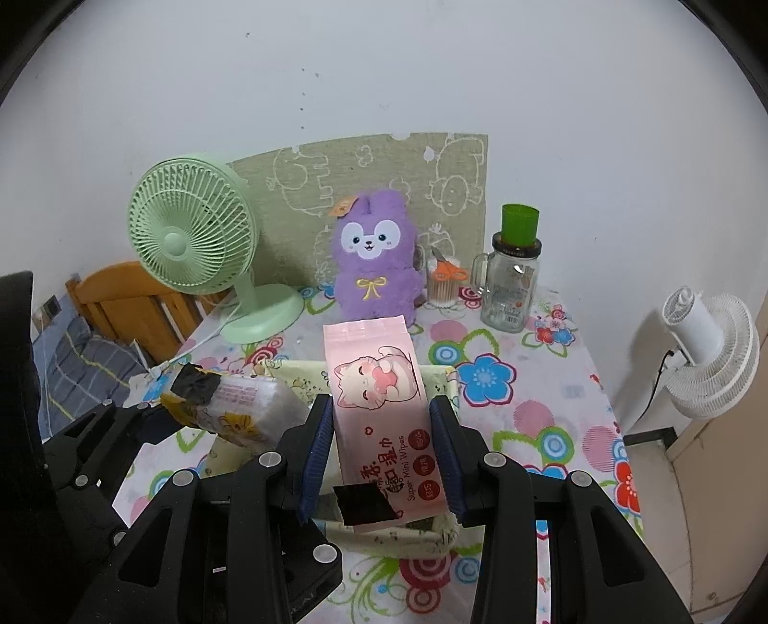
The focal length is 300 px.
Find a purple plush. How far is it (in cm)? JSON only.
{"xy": [374, 239], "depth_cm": 42.7}
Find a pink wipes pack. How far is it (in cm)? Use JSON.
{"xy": [382, 425], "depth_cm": 11.3}
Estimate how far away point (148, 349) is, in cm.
80.0
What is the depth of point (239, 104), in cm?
37.4
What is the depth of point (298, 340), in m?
0.464
